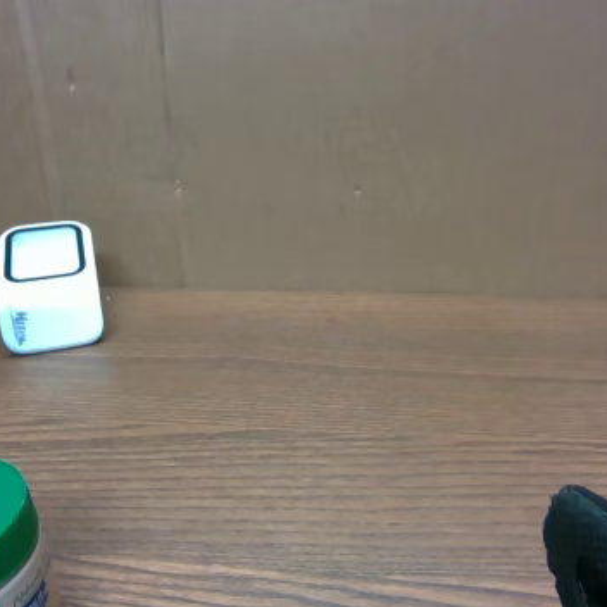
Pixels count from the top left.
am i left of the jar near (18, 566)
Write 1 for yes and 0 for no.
0
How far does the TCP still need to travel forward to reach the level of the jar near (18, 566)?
3.6 in
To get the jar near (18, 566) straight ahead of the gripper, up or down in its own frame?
down
